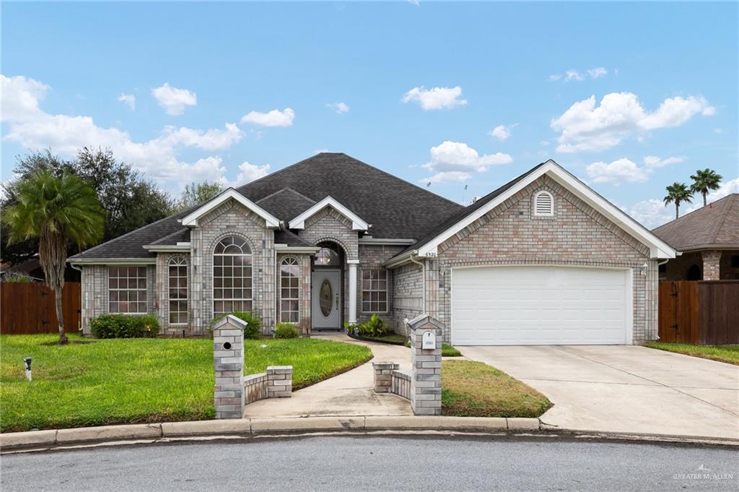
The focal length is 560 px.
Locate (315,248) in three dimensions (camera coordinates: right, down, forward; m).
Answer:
(-1.70, 0.07, 17.41)

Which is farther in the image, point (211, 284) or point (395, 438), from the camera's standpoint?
point (211, 284)

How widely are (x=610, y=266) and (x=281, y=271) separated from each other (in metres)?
9.69

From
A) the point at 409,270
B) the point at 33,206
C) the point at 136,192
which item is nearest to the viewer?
the point at 33,206

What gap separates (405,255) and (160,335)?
787 centimetres

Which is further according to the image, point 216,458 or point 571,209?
point 571,209

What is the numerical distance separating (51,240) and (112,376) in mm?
7257

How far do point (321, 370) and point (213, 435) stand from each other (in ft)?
11.8

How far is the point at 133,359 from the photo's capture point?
39.0ft

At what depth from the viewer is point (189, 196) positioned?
55.8 m

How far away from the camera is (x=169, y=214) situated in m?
39.0

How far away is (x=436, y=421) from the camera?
7.18 metres

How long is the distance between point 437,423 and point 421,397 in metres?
0.38

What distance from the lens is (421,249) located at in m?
14.9

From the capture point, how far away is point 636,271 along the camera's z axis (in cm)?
1563

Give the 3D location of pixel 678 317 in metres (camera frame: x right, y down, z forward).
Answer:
(8.59, 1.99, 15.55)

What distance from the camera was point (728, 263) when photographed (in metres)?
20.7

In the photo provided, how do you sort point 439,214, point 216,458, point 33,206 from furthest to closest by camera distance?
point 439,214 → point 33,206 → point 216,458

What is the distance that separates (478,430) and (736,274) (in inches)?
716

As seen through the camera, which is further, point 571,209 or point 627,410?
point 571,209

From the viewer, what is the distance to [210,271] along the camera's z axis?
55.5 feet

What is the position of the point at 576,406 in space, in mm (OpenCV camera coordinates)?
(3009, 2331, 8125)

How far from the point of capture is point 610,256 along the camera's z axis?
614 inches
